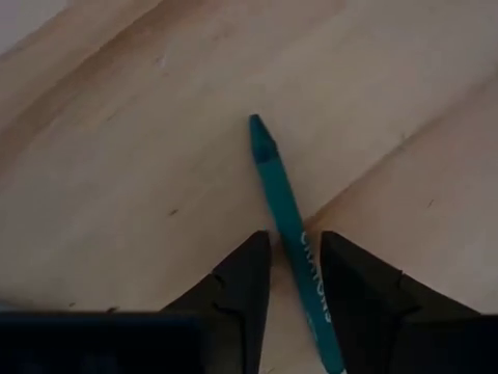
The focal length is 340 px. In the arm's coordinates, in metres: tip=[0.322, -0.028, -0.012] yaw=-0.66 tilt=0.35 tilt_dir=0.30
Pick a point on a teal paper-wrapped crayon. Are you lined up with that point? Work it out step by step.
Teal paper-wrapped crayon: pixel (291, 234)
Where the gripper would land: (298, 248)
Offset right in the image ≈ -0.004 m
Offset up in the image ≈ 0.006 m
Image right, in the arm's axes = (cos(yaw), sin(yaw)) = (cos(-0.66), sin(-0.66)) = (0.790, -0.613)
Image up, in the arm's axes = (-sin(yaw), cos(yaw)) = (0.613, 0.790)
Move = offset right * image right + offset up * image up = -0.004 * (0.790, -0.613) + 0.006 * (0.613, 0.790) = (0.001, 0.007) m
Goal = tip + move = (0.322, -0.028) + (0.001, 0.007) = (0.323, -0.021) m
Length of the move = sqrt(0.001^2 + 0.007^2) = 0.007 m
Lined up (within 0.02 m)? 0.007 < 0.02, so yes
